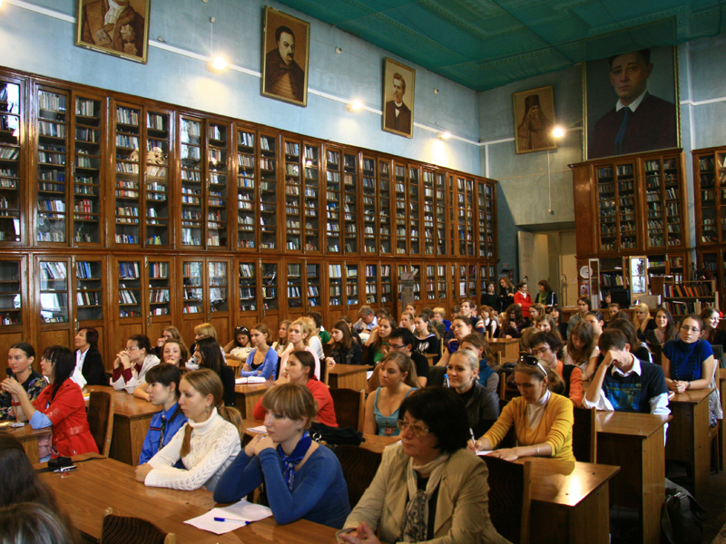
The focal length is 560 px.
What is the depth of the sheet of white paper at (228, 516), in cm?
218.6
